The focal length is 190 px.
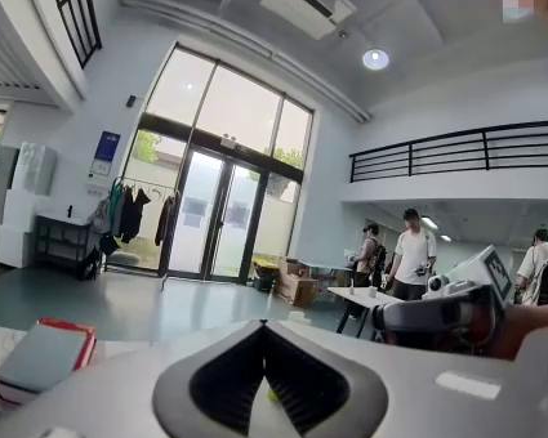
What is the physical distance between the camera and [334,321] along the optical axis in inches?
110.64

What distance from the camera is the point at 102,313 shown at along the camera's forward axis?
141.3 centimetres

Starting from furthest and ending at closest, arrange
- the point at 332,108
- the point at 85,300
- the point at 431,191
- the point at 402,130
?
1. the point at 332,108
2. the point at 402,130
3. the point at 431,191
4. the point at 85,300

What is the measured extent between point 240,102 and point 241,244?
289.9cm

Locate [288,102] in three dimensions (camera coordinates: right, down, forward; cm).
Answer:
(35.9, -275.8, 423.6)

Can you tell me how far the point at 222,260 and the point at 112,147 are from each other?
8.749ft

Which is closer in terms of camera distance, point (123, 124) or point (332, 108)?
point (123, 124)

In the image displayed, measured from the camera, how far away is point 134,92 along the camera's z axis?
7.776 ft

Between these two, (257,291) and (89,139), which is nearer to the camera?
(89,139)

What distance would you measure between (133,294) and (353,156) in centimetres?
541.2

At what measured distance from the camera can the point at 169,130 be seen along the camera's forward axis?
2.925m

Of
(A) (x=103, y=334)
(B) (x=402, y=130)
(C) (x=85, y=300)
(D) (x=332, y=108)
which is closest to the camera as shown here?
(A) (x=103, y=334)

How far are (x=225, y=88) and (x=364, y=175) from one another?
3656 millimetres

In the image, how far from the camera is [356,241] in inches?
200.74

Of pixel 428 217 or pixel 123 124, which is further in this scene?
pixel 428 217

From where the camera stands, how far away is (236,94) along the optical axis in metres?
3.586

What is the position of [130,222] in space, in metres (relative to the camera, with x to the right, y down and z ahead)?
(-1.976, 0.035, 2.311)

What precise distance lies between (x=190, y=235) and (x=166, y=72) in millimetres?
3105

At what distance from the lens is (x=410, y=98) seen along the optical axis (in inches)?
142.58

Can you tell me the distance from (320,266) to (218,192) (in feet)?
7.953

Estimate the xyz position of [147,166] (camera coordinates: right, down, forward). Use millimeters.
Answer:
(-2087, -887, 2825)

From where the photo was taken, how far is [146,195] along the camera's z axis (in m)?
2.685

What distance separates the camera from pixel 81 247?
198.2cm
